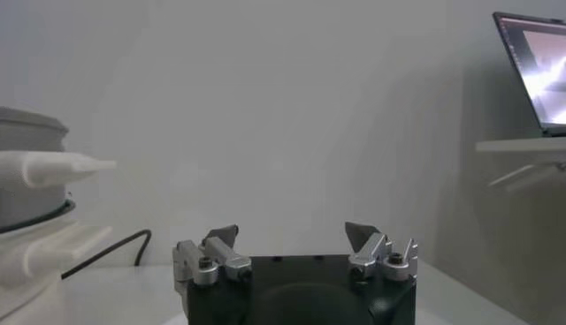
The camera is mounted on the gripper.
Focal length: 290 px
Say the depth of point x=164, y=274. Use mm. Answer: 475 mm from the camera.
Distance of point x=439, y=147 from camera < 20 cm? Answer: nope
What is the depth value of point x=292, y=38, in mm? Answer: Point x=292, y=38 sits about 518 mm away.
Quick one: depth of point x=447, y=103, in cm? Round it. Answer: I'd say 57 cm.
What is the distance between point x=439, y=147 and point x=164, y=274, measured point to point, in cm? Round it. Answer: Best guess: 55 cm.
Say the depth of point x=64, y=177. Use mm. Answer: Approximately 185 mm.
